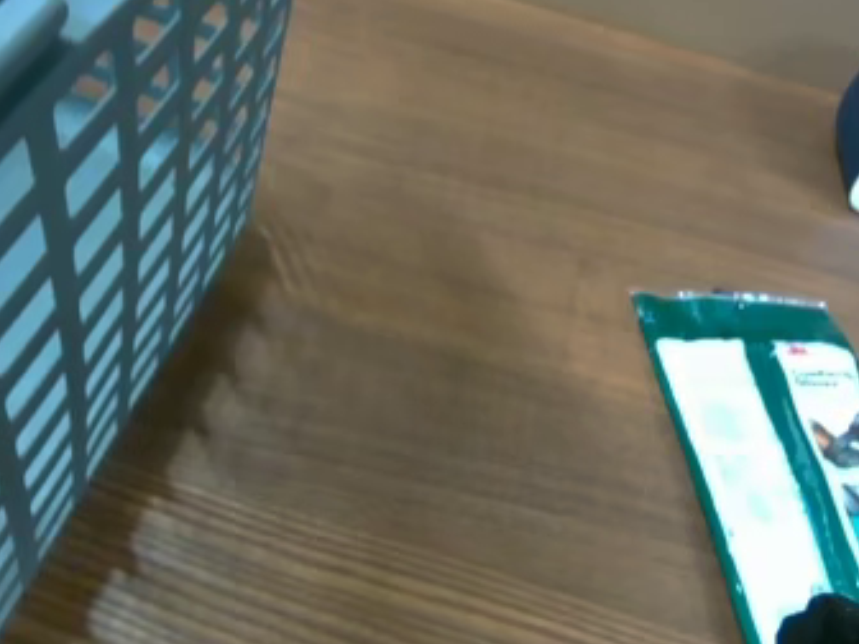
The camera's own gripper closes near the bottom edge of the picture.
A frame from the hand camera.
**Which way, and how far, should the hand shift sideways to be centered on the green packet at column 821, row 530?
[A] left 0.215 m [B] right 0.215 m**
B

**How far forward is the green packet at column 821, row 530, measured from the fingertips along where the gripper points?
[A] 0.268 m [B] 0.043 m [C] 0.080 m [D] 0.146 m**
A

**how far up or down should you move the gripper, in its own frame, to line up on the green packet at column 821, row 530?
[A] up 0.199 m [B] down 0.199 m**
B

